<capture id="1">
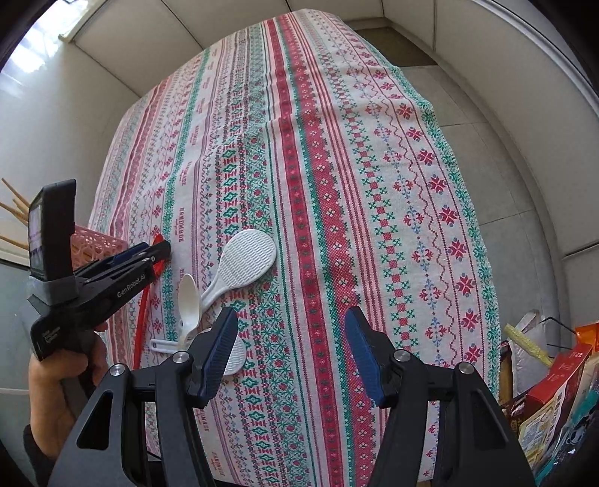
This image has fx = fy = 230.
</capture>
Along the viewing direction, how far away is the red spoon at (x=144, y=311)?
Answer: roughly 0.233 m
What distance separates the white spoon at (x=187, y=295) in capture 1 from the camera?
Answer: roughly 0.197 m
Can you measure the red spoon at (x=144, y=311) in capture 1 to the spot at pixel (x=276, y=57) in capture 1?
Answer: roughly 0.417 m
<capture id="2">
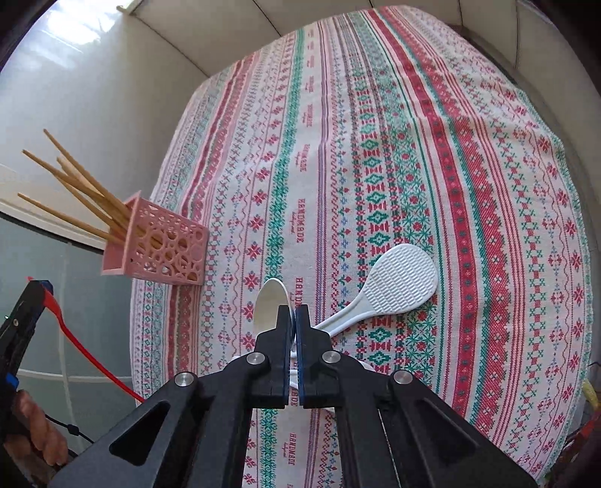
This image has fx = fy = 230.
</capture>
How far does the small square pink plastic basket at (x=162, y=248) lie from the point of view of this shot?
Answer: roughly 0.197 m
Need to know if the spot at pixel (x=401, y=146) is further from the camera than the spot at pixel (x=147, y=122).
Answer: no
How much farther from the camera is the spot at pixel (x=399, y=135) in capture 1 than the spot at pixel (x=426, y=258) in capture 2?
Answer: 0.032 m
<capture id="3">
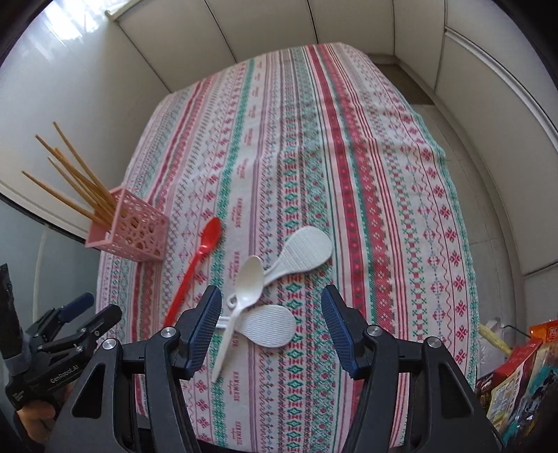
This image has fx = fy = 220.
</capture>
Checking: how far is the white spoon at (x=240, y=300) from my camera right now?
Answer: roughly 0.221 m
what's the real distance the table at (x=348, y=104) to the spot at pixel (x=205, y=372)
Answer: roughly 0.450 m
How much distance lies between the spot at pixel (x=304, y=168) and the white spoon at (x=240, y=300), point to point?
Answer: roughly 0.181 m
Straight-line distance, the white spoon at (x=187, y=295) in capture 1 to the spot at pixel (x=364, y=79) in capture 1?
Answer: roughly 0.314 m
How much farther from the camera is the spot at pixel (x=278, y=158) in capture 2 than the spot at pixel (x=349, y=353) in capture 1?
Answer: 0.076 m
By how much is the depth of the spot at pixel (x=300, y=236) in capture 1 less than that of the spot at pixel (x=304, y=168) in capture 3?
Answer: 0.075 m
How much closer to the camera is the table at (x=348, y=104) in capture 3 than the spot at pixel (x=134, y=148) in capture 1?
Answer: 0.045 m
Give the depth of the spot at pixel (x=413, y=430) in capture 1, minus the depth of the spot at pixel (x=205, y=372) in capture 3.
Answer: -0.173 m
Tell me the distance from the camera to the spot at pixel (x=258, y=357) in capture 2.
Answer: roughly 0.077 m
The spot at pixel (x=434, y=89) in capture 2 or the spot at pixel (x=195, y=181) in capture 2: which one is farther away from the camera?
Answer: the spot at pixel (x=195, y=181) in capture 2
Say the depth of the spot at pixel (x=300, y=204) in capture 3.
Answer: roughly 0.253 m
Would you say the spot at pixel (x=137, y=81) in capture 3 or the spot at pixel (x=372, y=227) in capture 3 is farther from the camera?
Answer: the spot at pixel (x=137, y=81) in capture 3
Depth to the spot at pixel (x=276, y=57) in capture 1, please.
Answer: roughly 0.268 m
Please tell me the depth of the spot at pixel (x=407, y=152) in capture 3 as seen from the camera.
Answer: roughly 0.231 m
